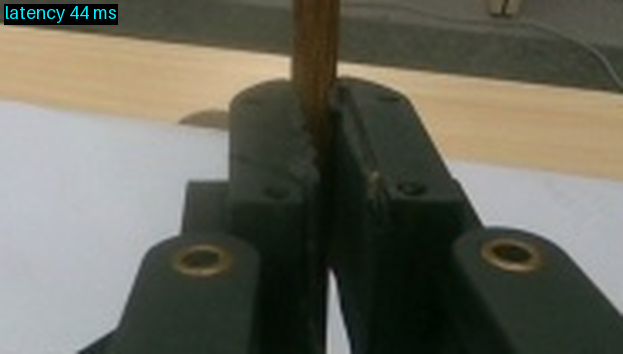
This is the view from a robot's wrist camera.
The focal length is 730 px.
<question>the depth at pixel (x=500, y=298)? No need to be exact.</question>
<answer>It's roughly 0.07 m from the lens.</answer>
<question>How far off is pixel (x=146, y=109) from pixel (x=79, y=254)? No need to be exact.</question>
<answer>Estimated: 0.12 m.</answer>
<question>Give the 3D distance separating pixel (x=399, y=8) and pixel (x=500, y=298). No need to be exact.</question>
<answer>~1.72 m</answer>
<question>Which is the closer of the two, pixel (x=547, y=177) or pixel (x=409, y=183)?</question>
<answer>Pixel (x=409, y=183) is in front.</answer>
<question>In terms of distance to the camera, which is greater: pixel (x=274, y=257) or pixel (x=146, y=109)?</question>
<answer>Looks like pixel (x=146, y=109).</answer>
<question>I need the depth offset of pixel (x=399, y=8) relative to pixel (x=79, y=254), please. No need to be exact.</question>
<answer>By about 1.41 m.</answer>
